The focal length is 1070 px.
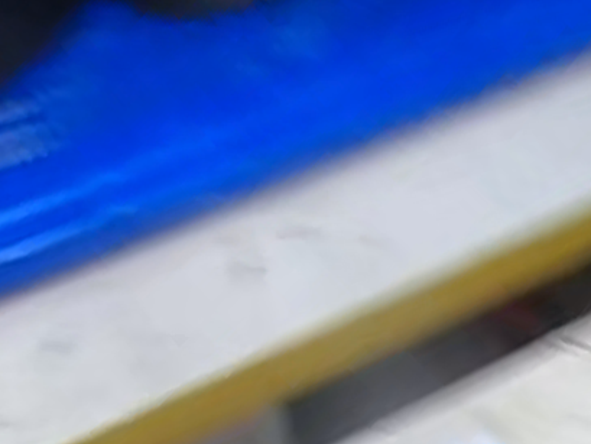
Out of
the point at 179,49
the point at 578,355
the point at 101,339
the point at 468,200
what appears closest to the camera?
the point at 578,355

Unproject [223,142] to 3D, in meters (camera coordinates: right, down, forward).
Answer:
(-0.037, -0.040, 0.544)

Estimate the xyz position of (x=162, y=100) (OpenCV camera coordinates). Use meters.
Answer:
(-0.070, -0.064, 0.570)

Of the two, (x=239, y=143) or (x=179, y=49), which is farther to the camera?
(x=179, y=49)

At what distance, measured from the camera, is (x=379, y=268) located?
52.5 centimetres

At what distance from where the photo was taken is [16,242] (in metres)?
0.506

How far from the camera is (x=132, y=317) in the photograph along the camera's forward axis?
0.501 m

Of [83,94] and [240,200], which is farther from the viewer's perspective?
[83,94]

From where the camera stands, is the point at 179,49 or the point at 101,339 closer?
the point at 101,339

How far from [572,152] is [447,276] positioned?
126 millimetres

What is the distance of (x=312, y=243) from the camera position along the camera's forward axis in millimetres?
521

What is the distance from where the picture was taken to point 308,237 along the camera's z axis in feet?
1.715

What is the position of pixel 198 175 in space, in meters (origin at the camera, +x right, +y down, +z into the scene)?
(-0.048, -0.023, 0.532)

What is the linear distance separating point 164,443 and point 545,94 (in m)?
0.281

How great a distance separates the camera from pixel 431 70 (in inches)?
23.24

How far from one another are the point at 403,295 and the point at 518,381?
76mm

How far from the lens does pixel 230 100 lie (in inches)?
22.39

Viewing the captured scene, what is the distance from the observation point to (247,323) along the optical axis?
50.0 cm

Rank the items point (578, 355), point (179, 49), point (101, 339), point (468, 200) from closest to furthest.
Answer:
1. point (578, 355)
2. point (101, 339)
3. point (468, 200)
4. point (179, 49)

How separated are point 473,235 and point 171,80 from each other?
183 millimetres

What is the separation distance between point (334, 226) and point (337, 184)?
0.025 m

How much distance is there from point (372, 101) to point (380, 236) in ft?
0.268

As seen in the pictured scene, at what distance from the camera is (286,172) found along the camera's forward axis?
0.538 metres
